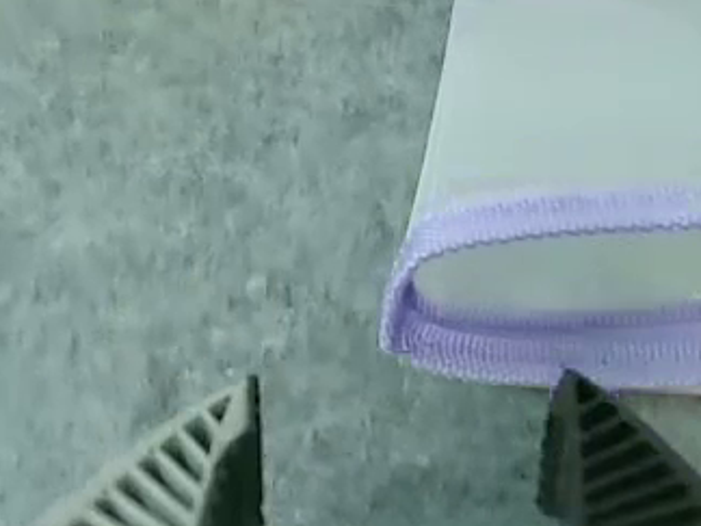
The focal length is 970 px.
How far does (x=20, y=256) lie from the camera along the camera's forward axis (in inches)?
11.66

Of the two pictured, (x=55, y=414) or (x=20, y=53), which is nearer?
(x=55, y=414)

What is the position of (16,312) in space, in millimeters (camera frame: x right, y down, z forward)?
(-98, 15, 287)

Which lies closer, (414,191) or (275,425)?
(275,425)

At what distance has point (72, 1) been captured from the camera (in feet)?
1.148

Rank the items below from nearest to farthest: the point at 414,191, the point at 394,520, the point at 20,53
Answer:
the point at 394,520, the point at 414,191, the point at 20,53

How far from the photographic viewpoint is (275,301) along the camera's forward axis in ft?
0.948

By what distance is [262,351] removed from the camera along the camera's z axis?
0.921 ft

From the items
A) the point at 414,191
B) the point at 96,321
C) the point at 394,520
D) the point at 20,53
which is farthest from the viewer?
the point at 20,53

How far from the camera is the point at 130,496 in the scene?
10.6cm

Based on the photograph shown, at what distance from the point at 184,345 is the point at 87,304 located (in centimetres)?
3.3

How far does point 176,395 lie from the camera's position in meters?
0.274

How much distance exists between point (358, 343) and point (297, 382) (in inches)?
0.83

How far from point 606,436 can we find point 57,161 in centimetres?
24.1

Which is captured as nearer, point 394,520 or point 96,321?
point 394,520

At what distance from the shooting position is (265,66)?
336 millimetres

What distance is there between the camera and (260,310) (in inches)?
11.32

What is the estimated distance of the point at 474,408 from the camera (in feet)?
0.895

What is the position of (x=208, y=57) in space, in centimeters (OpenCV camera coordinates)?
(-4.9, -7.1, 33.7)

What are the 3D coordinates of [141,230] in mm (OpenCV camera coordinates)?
(-65, -10, 301)

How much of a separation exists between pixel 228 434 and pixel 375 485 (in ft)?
0.493

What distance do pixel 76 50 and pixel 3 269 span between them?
0.088m
